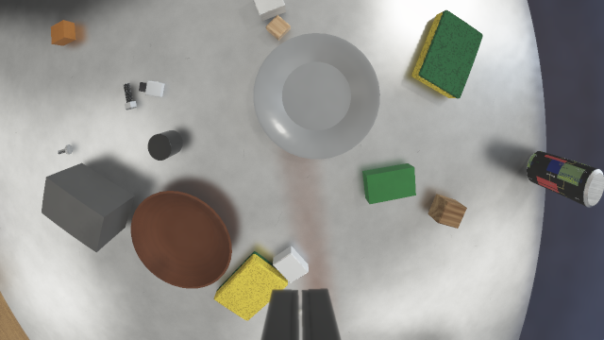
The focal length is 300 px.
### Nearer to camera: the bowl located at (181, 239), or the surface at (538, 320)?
the bowl located at (181, 239)

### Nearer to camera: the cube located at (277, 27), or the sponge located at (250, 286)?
the cube

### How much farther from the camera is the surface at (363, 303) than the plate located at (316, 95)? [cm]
7.9 cm

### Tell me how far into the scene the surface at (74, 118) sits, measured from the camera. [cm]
35.0 cm

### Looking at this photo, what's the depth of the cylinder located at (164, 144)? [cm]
32.6 cm

